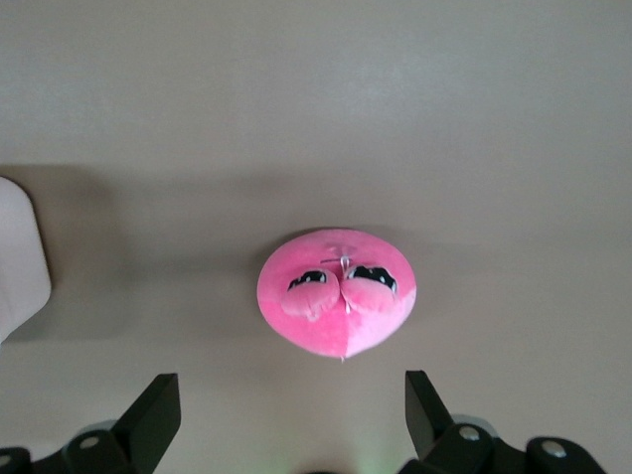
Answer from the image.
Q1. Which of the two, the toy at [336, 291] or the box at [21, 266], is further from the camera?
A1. the box

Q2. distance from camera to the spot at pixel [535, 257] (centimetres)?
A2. about 52.8 cm

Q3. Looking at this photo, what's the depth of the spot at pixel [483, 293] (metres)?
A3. about 0.544 m

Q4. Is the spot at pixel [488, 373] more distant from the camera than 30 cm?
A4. yes

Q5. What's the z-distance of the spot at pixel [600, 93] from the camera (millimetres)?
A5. about 467 mm

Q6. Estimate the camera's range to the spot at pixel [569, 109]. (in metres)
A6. about 0.473 m

